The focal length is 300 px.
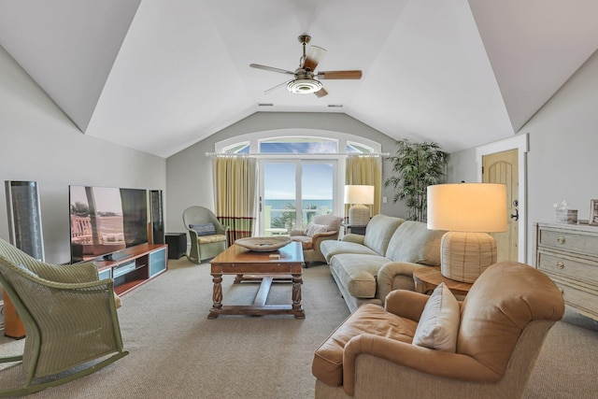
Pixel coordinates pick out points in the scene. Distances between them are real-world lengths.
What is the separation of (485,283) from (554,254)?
1.77 m

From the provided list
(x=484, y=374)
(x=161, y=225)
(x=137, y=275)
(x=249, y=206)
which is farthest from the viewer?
(x=249, y=206)

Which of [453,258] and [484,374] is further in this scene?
[453,258]

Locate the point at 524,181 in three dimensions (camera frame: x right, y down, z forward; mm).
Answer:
(2640, -208, 3521)

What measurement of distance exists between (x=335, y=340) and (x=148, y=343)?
1.61 meters

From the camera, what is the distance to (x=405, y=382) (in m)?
1.17

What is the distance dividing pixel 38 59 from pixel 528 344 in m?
3.98

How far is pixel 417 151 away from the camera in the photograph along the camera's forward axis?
527 cm

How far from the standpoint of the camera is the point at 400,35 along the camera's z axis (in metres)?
3.14

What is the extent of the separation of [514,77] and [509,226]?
1947 millimetres

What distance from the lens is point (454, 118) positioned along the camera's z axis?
4098 millimetres

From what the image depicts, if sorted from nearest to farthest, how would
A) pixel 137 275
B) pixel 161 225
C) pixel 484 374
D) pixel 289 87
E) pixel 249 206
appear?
pixel 484 374 → pixel 289 87 → pixel 137 275 → pixel 161 225 → pixel 249 206

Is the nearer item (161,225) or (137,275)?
(137,275)

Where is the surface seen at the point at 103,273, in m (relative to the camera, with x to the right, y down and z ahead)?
(-1.94, 0.73, 2.98)

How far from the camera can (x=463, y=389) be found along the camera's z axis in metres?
1.12

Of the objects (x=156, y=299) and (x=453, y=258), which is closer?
(x=453, y=258)

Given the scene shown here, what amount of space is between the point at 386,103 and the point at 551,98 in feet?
6.78

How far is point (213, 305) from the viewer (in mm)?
2816

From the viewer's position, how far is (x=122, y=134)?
4078 millimetres

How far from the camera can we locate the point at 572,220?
248 cm

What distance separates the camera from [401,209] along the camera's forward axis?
601 centimetres

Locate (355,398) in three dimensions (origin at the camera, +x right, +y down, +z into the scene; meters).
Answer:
(0.23, 0.82, 1.24)

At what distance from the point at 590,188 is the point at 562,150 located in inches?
18.4
